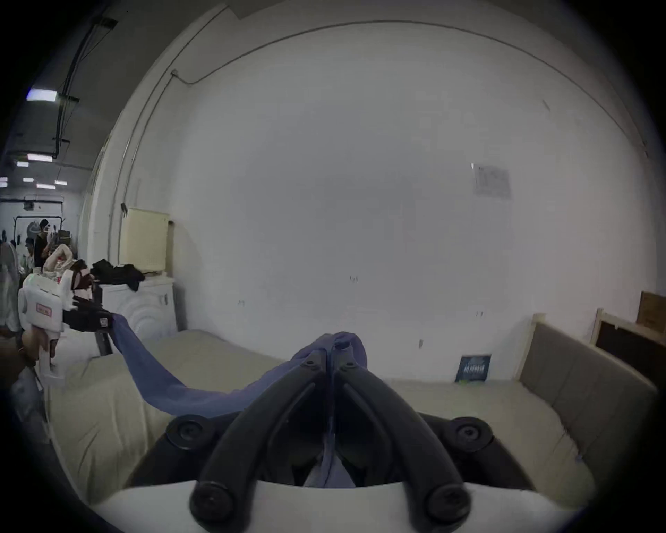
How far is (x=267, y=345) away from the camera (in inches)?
40.77

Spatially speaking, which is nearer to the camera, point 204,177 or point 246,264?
point 246,264

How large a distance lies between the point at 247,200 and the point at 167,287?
0.85 m

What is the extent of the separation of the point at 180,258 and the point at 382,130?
1650 millimetres

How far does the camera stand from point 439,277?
0.80m

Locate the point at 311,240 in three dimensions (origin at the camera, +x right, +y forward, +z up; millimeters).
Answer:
(-107, 953, 128)

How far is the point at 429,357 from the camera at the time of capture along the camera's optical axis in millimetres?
813

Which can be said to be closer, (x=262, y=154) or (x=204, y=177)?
(x=262, y=154)

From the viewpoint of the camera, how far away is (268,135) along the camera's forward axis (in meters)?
1.01

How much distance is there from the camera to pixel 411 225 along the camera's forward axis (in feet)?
2.72

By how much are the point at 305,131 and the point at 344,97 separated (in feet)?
1.07

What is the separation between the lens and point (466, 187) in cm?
74.8

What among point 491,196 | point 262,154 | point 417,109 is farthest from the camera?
point 262,154

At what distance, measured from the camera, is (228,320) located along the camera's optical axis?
3.662 feet

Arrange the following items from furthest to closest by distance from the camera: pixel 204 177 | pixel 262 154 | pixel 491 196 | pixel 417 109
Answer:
pixel 204 177
pixel 262 154
pixel 417 109
pixel 491 196

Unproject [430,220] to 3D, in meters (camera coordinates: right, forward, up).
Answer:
(0.439, 0.804, 0.209)

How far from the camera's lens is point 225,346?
39.47 inches

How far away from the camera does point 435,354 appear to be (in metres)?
0.81

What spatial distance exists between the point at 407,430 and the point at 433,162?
1.03m

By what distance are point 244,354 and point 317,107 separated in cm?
150.4

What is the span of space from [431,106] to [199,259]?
1749 millimetres

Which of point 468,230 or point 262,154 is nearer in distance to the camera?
point 468,230

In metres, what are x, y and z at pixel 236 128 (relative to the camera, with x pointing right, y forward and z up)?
(-0.696, 1.080, 1.000)
